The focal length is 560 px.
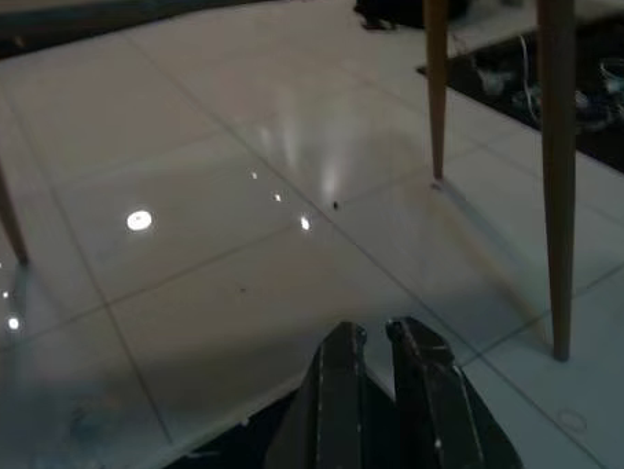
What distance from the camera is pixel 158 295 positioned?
1.215m

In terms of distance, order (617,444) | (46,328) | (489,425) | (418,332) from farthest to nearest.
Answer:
(46,328) → (617,444) → (418,332) → (489,425)

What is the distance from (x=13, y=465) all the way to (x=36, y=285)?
0.447 metres

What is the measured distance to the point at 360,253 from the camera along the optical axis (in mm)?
1278

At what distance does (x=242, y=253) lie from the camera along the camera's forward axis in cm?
130.5

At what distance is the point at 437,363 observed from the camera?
0.091m

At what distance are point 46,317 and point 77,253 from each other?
202mm

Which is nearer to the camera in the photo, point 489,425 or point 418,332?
point 489,425

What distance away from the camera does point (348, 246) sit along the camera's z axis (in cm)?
129.8

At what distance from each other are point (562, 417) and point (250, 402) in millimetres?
534

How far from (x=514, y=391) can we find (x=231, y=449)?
0.496m

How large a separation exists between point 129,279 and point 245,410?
45.8cm

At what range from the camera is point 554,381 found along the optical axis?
3.187 ft

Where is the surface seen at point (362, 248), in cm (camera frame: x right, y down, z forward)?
(11.6, 3.2, 129.1)

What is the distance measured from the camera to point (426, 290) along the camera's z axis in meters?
1.172

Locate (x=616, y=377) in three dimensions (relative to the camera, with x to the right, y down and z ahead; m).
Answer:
(0.546, 0.256, 0.970)

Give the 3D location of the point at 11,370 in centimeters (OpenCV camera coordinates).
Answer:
(-56.5, 25.7, 107.6)

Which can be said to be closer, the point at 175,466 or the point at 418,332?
the point at 418,332

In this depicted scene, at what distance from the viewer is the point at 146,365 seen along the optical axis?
3.492ft

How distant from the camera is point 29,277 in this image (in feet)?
4.215

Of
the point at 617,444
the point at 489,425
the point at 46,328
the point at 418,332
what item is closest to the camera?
the point at 489,425

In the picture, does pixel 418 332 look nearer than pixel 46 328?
Yes

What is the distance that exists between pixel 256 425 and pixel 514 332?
1.704 ft
